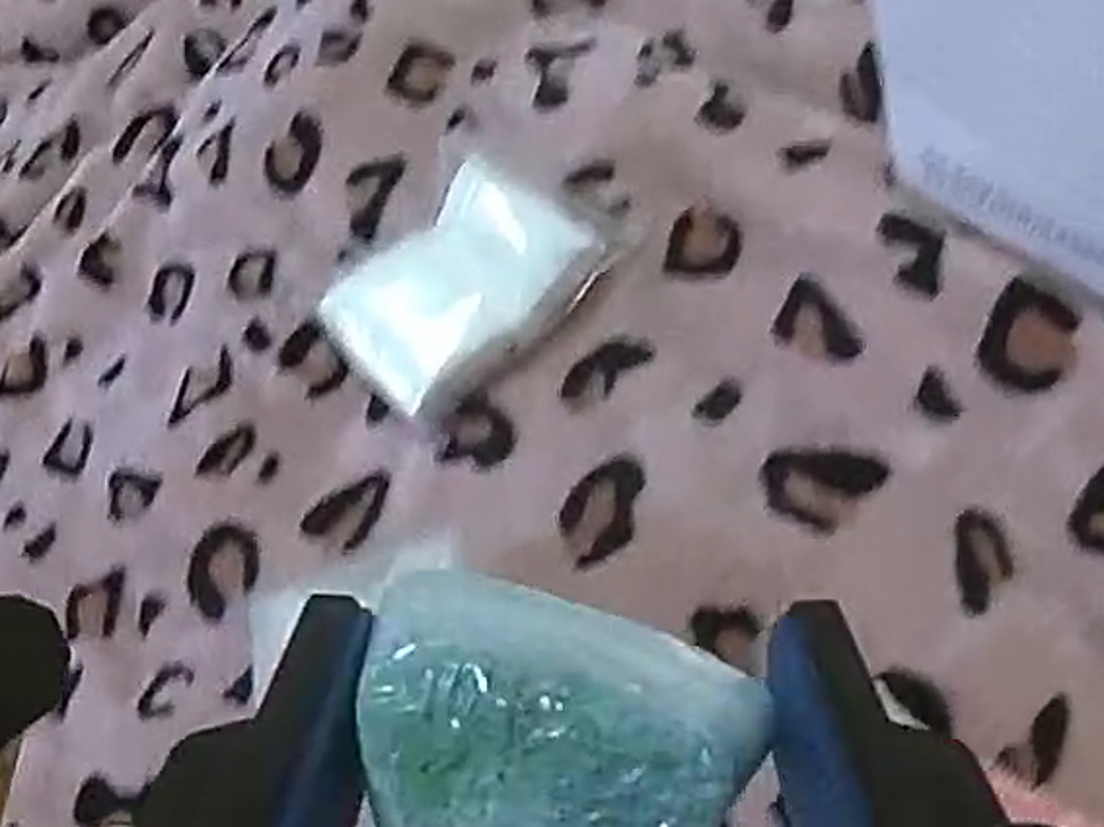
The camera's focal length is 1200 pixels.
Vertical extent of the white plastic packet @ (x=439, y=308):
3.2 centimeters.
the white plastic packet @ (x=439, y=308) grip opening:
5.9 centimeters.
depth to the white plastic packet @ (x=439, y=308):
42.4 centimeters.
